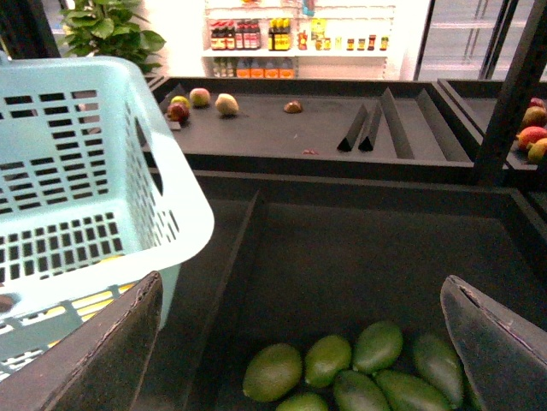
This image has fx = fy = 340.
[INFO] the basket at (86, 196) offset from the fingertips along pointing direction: 12 in.
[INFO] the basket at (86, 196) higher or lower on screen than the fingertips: Higher.
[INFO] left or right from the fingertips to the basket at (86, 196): Left.
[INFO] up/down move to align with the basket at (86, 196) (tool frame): Down by 5 in.
